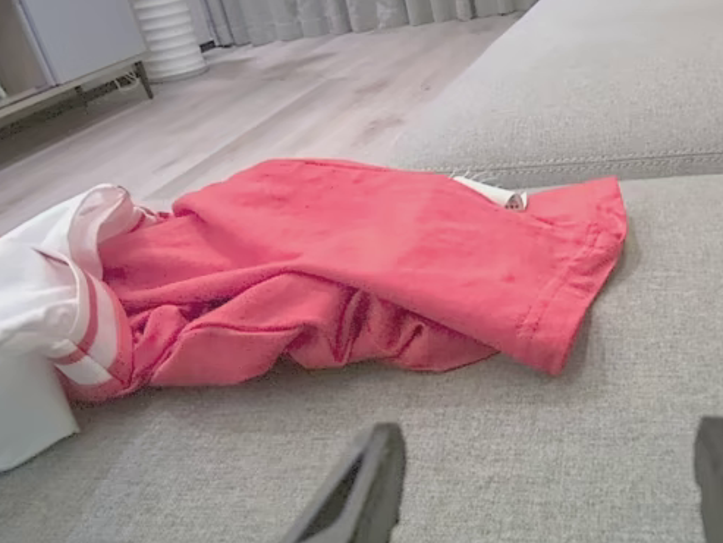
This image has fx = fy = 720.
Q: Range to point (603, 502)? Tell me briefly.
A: 18.1 centimeters or so.
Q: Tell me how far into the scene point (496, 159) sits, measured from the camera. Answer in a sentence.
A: It's about 61.4 centimeters away.
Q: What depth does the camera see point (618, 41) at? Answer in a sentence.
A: That's 78.0 centimeters.
